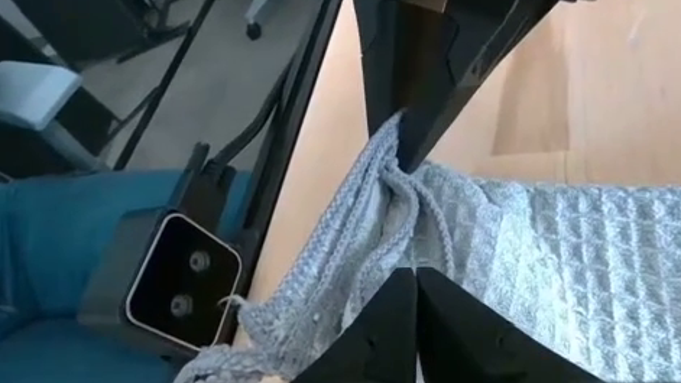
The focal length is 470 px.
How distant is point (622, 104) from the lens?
179 millimetres

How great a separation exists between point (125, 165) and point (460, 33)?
1835 mm

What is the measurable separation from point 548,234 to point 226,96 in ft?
5.673

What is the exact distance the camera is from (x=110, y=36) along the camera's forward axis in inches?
88.34

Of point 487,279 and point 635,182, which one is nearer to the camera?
point 487,279

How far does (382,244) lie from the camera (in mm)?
142

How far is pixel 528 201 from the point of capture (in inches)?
6.01

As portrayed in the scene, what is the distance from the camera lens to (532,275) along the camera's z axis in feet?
0.442

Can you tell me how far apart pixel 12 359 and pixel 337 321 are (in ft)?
1.913

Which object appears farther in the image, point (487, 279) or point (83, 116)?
point (83, 116)

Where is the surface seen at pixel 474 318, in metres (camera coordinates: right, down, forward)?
(0.022, 0.021, 0.075)

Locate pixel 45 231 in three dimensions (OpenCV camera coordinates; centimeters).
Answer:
(-36.6, 5.1, 60.4)

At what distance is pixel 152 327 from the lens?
0.164 m

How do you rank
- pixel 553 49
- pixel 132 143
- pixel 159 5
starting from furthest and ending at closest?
1. pixel 159 5
2. pixel 132 143
3. pixel 553 49

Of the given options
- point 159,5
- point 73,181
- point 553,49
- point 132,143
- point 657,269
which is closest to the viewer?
point 657,269

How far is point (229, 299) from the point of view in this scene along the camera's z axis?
19.2 cm

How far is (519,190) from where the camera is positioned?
155 mm

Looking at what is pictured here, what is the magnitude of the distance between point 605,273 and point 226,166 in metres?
0.159

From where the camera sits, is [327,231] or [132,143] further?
[132,143]

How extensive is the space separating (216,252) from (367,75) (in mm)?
94

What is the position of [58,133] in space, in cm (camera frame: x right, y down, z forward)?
(-42.2, -8.6, 73.2)

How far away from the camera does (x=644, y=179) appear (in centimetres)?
15.9

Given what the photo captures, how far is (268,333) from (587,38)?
187mm
